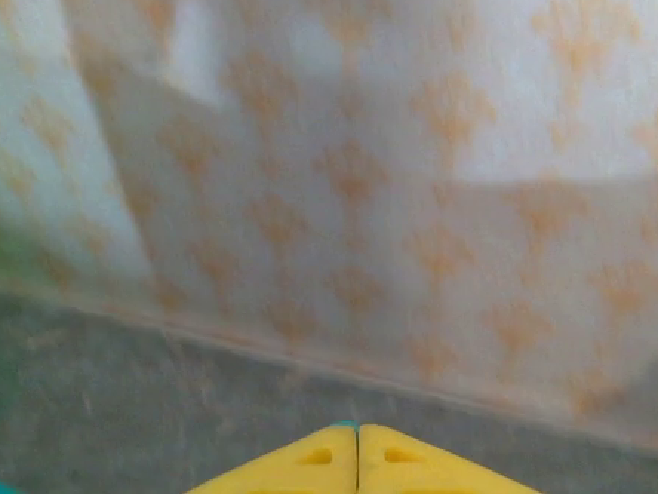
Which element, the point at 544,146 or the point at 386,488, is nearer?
the point at 386,488

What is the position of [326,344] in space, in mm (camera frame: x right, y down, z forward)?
(-2, 97, 578)

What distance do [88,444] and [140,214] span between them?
21.1 centimetres

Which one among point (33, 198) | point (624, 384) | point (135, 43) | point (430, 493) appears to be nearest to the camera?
point (430, 493)

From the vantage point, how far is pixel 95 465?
0.51 m

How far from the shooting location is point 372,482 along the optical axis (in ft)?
0.24

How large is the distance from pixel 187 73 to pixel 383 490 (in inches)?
16.37

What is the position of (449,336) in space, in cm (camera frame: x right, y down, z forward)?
(10.8, 7.9, 51.2)

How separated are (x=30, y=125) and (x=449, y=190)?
1.253ft

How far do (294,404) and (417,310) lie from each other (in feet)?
0.49

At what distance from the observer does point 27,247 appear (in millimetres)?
653

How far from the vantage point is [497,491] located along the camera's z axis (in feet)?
0.23

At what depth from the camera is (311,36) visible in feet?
1.26

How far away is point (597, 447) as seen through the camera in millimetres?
494

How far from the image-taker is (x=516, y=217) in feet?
1.36

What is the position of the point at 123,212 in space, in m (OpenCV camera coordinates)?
(-0.195, -0.033, 0.563)

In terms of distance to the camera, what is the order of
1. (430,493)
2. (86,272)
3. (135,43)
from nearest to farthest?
(430,493) → (135,43) → (86,272)

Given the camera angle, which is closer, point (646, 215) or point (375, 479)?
point (375, 479)

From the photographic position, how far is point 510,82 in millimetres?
355

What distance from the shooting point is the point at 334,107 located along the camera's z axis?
412mm

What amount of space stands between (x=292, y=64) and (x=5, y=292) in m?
0.48

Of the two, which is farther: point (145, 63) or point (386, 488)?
point (145, 63)

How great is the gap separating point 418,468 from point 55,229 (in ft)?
2.03
